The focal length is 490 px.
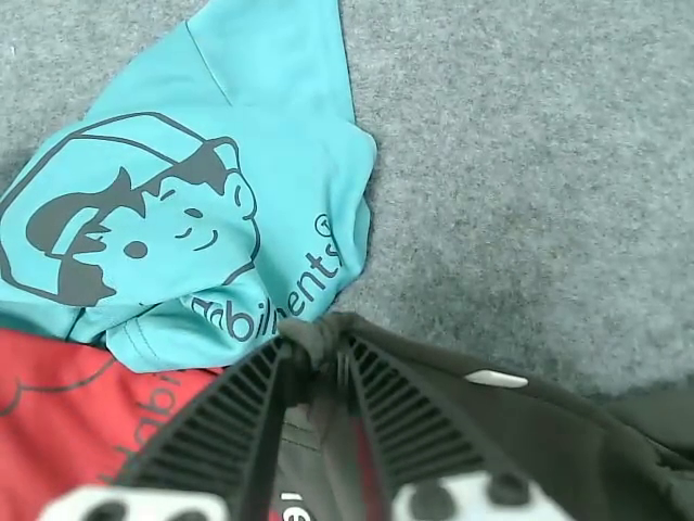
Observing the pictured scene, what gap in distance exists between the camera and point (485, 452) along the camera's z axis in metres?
0.085

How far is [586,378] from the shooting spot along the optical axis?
0.842 ft

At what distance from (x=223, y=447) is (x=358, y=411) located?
0.029m

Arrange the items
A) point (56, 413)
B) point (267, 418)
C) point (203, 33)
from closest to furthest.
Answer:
point (267, 418) → point (56, 413) → point (203, 33)

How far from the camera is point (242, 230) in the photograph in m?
0.244

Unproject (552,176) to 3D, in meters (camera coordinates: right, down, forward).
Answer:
(0.120, -0.045, 0.274)

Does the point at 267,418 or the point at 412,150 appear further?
the point at 412,150

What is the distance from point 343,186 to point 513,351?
0.406 feet

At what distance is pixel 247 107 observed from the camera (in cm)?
27.6

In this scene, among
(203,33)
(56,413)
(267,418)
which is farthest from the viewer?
(203,33)

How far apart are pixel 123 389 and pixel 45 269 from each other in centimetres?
6.4

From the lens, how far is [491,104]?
0.916 feet

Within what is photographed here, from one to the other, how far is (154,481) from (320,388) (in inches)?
2.34

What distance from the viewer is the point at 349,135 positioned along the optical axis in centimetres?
26.9

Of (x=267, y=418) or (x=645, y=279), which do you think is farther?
(x=645, y=279)

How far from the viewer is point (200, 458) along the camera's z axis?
0.283ft

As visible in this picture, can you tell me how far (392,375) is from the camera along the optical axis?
0.364 feet

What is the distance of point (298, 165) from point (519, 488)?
21.0 cm

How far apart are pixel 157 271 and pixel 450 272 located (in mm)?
148

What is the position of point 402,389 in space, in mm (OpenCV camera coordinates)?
(14, 28, 105)

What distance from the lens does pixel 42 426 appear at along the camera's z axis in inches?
8.30

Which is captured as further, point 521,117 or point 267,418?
point 521,117

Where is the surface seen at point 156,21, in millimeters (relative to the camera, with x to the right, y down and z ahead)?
(-110, -145, 305)
